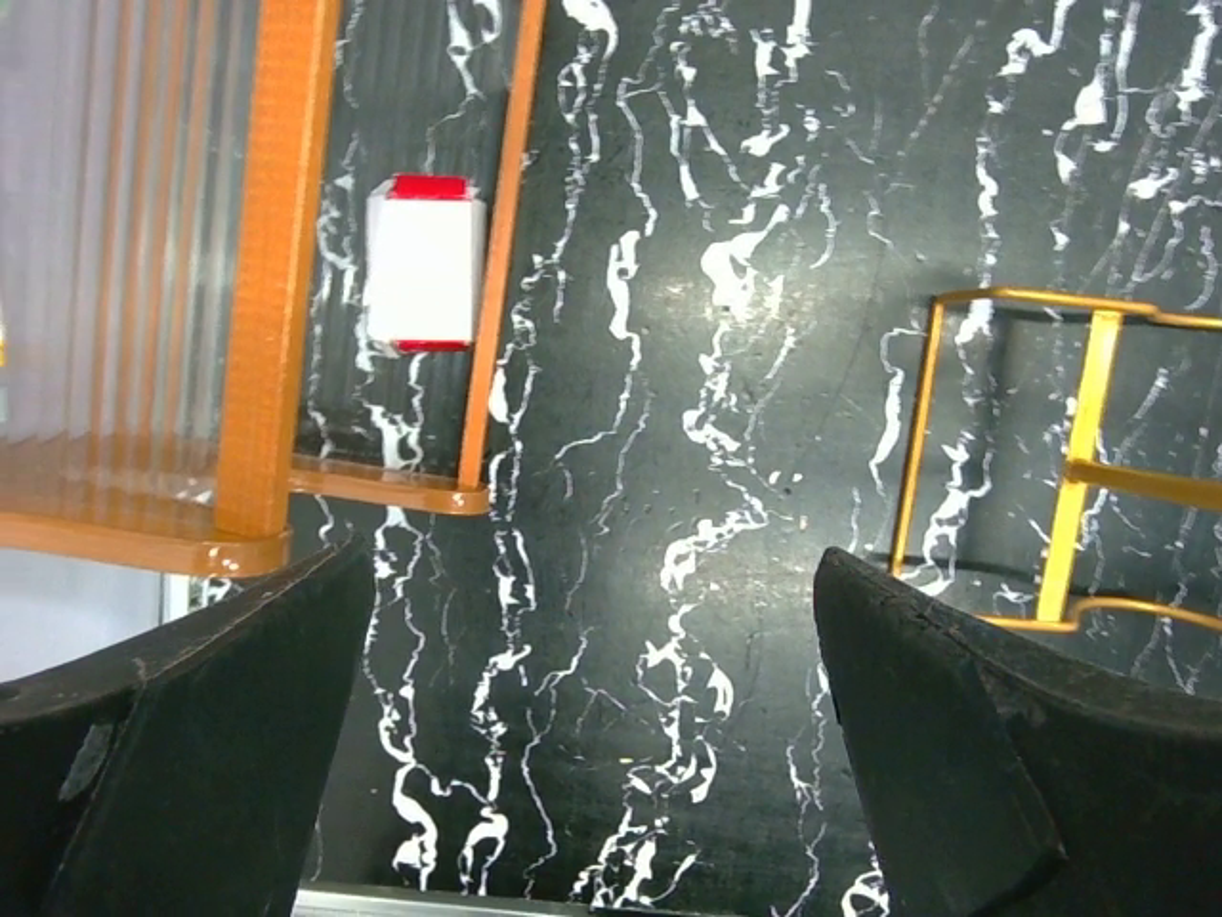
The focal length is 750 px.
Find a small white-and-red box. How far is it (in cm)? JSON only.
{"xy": [426, 218], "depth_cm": 34.5}
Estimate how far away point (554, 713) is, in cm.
40.3
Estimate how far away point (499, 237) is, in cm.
33.8
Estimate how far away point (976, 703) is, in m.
0.083
